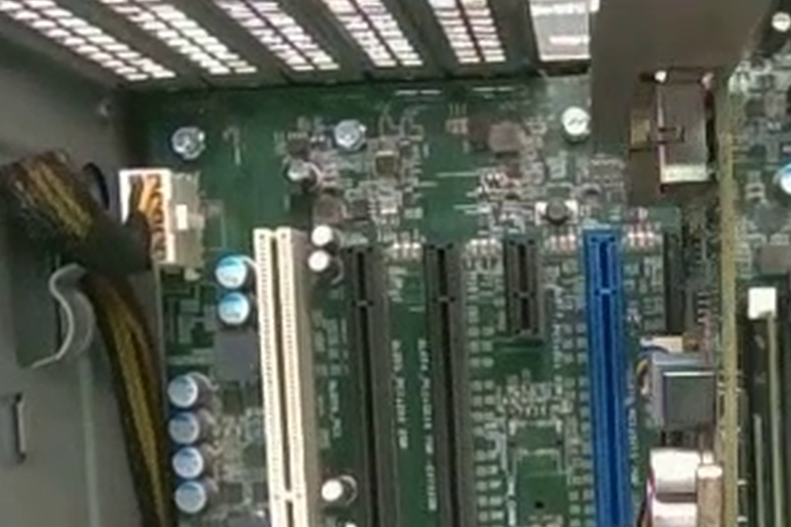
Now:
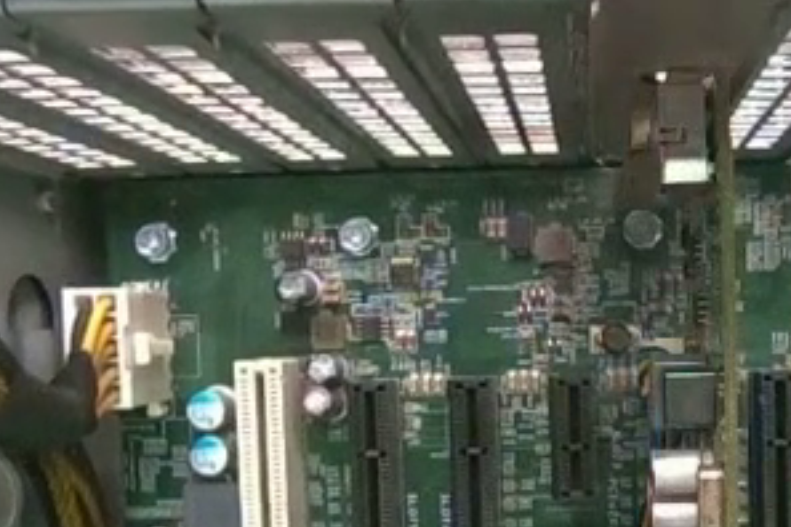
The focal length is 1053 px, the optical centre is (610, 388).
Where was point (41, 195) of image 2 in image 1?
[100, 102]
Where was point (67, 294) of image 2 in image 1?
[123, 174]
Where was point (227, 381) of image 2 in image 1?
[248, 250]
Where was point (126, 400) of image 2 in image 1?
[170, 257]
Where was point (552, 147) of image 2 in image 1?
[500, 56]
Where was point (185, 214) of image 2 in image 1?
[211, 119]
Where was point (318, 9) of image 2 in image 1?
out of view
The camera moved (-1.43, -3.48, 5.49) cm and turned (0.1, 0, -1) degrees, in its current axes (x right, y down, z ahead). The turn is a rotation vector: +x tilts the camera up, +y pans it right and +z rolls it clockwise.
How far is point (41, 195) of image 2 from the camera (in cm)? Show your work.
Match in image 1: (100, 102)
Lens distortion: small
Without the rotation = (100, 102) rotated by (-0.1, 0, 1) degrees = (105, 95)
Disparity in y = 95 - 195 = -100 px
Pixels from centre = 95 - 388 = -293 px
Depth = (focal length * move down - pixels from centre * move ahead) / disparity = (1053 * (-3.48) - (-293) * 5.49) / (-100) = (-3664.44 - (-1608.57)) / (-100) = -2055.87 / (-100) = 20.6 cm
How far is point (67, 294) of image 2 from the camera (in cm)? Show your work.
Match in image 1: (123, 174)
Lens distortion: small
Without the rotation = (123, 174) rotated by (-0.1, 0, 1) degrees = (127, 167)
Disparity in y = 167 - 294 = -127 px
Pixels from centre = 167 - 388 = -221 px
Depth = (focal length * move down - pixels from centre * move ahead) / disparity = (1053 * (-3.48) - (-221) * 5.49) / (-127) = (-3664.44 - (-1213.29)) / (-127) = -2451.15 / (-127) = 19.3 cm
